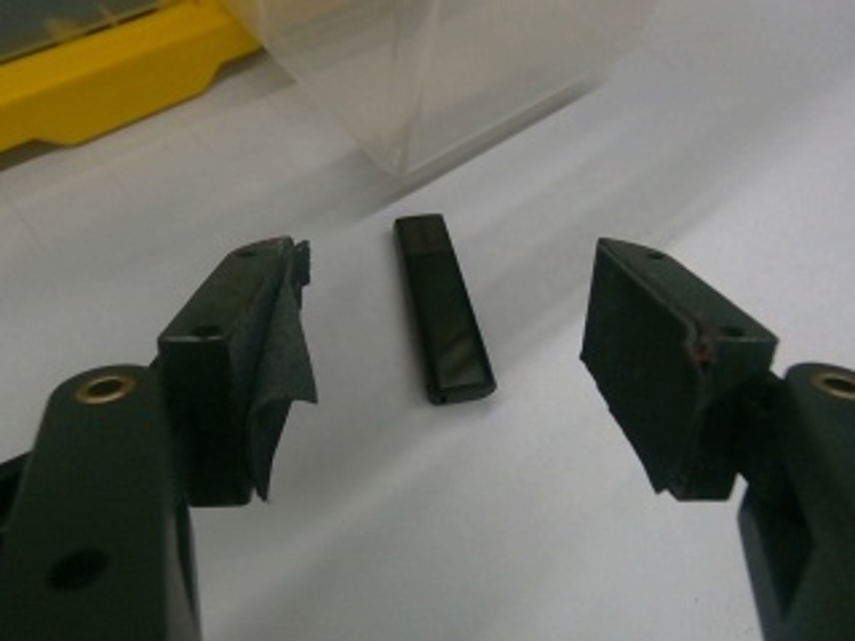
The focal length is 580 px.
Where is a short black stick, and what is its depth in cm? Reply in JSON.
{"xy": [447, 327], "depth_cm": 15.7}
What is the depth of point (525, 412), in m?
0.156
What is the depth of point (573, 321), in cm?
17.2
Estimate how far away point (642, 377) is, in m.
0.094
